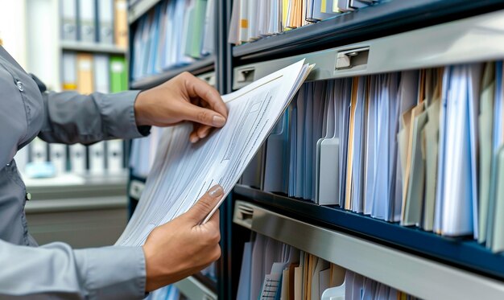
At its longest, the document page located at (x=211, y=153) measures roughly 347 mm.
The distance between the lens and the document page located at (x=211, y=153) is 934 mm.
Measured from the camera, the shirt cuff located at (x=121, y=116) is 1062 mm away.
